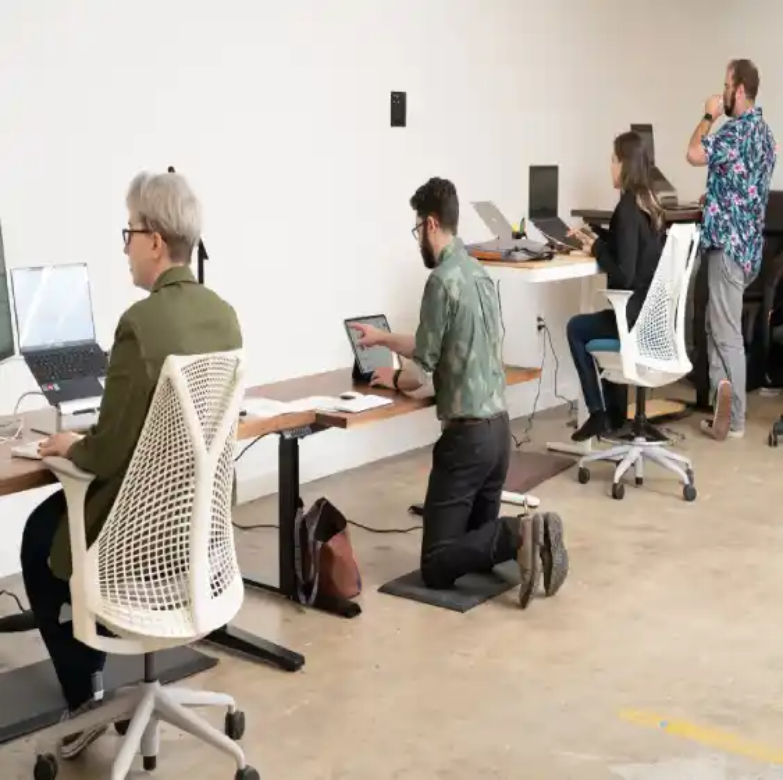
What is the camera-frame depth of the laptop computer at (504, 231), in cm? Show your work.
Edge pixels: (467, 248), (551, 248)
Actual span parallel to the image plane: about 38.3 cm
Span in pixels = 551 - 467 = 84 px
Focal length: about 1200 px
Distance = focal length * actual span / span in pixels = 1200 * 38.3 / 84 = 547.1 cm
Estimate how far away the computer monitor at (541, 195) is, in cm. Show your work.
Edge pixels: (543, 165), (543, 219)
Actual span parallel to the image plane: about 29.1 cm
Span in pixels = 219 - 165 = 54 px
Distance = focal length * actual span / span in pixels = 1200 * 29.1 / 54 = 646.7 cm
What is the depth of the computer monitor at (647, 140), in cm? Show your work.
Edge pixels: (631, 123), (655, 161)
Actual span parallel to the image plane: about 25.6 cm
Span in pixels = sqrt((655 - 631)^2 + (161 - 123)^2) = 45 px
Distance = focal length * actual span / span in pixels = 1200 * 25.6 / 45 = 682.7 cm
